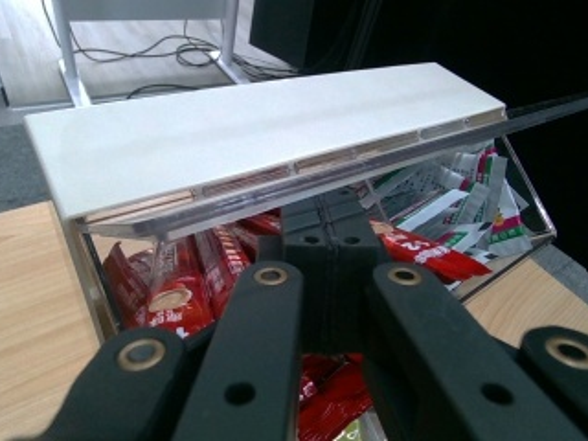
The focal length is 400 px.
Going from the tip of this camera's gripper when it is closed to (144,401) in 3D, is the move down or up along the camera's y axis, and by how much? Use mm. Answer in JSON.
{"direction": "down", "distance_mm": 17}

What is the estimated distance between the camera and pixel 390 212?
0.221 meters

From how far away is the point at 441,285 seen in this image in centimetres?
7.5

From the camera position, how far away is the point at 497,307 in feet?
1.562

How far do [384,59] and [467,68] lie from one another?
1.090 feet

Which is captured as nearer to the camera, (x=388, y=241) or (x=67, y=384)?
(x=388, y=241)

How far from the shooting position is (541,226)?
10.23 inches

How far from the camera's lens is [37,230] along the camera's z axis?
414 mm

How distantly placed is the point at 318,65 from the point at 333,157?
169.7cm

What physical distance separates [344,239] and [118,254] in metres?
0.152

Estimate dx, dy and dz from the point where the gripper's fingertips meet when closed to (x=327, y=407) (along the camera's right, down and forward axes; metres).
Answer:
(0.003, 0.056, 0.021)

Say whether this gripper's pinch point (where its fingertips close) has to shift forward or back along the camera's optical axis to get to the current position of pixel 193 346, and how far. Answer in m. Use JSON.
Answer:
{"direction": "back", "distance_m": 0.044}

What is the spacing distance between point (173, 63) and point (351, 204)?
7.186 ft

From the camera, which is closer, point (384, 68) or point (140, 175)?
point (140, 175)

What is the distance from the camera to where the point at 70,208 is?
0.126m

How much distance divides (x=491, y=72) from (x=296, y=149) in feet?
4.029

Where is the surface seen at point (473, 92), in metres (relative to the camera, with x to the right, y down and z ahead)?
(0.118, -0.084, 0.263)

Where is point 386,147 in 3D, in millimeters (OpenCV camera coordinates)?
(48, -38, 207)

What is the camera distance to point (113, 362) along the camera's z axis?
57 millimetres

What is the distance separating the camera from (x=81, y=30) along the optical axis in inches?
82.41

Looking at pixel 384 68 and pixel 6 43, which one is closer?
pixel 384 68

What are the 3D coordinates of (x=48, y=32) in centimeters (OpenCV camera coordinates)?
(-125.3, -96.3, 198.8)

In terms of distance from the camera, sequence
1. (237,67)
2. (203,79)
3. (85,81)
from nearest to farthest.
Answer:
1. (85,81)
2. (203,79)
3. (237,67)

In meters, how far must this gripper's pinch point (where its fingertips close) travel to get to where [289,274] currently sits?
0.035

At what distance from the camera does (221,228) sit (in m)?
0.192

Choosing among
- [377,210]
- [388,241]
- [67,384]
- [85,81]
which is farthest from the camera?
[85,81]

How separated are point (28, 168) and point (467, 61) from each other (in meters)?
1.465
